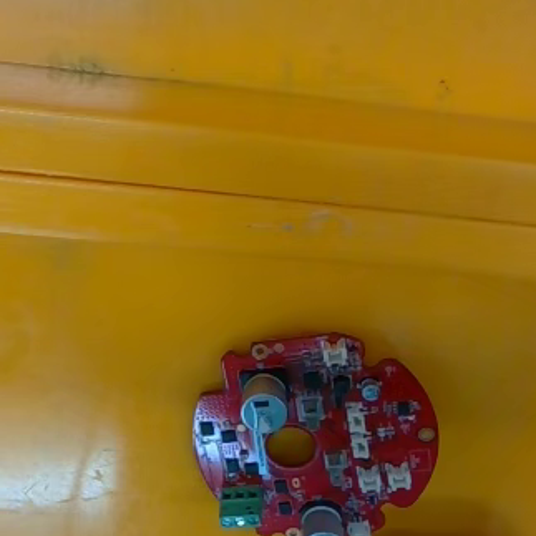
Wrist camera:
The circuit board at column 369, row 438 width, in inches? 3.6 inches
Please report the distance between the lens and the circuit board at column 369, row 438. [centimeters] 24.2 centimeters
